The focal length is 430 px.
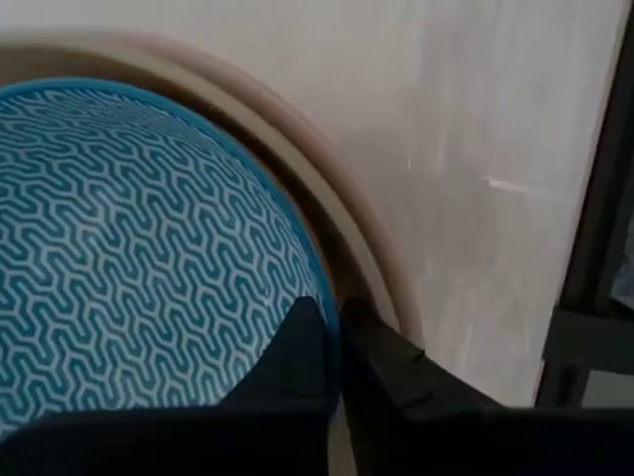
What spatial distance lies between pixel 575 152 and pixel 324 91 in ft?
0.39

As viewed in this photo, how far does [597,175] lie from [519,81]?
0.192 ft

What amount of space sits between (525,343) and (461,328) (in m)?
0.03

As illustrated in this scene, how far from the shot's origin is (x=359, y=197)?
0.21 m

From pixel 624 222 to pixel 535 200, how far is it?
0.140 ft

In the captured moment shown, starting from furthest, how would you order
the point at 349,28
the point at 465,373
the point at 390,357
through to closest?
1. the point at 465,373
2. the point at 349,28
3. the point at 390,357

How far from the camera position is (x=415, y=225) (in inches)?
8.21

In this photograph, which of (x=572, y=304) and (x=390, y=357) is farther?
(x=572, y=304)

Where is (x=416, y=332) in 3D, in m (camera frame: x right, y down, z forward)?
(0.050, 0.048, 0.218)

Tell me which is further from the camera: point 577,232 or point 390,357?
point 577,232

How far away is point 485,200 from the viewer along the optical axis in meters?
0.20

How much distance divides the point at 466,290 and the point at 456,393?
0.16 meters

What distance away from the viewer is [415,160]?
20.3 cm

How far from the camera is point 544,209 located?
204 millimetres

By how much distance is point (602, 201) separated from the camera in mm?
203

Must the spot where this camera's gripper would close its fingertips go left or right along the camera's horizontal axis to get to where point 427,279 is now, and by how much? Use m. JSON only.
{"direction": "right", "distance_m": 0.048}

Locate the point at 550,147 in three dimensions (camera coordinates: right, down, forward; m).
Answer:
(0.106, -0.041, 0.198)

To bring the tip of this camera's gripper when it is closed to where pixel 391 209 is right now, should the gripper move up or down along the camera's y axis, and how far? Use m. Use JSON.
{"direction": "up", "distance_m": 0.034}

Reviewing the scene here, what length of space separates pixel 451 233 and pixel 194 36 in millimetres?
153

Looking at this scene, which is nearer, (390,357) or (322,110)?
(390,357)

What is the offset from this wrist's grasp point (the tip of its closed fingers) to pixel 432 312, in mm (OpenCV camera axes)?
(52, 17, 107)

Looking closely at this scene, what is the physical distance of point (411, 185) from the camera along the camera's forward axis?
20.5cm

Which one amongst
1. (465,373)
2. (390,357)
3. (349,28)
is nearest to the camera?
(390,357)

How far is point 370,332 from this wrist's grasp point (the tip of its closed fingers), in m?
0.03

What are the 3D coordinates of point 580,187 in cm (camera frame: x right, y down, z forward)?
(12.2, -2.4, 20.1)

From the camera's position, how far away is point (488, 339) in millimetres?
217

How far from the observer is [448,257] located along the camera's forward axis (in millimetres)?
210
